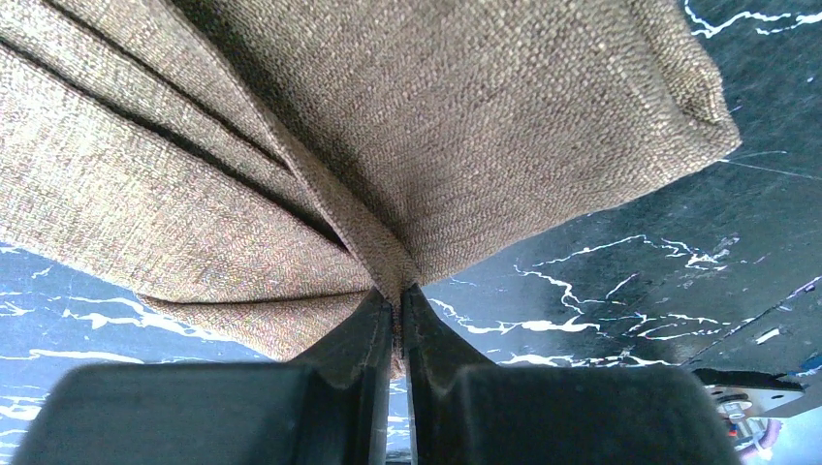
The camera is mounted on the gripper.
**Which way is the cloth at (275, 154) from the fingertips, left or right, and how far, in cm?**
It comes to 2.9 centimetres to the left.

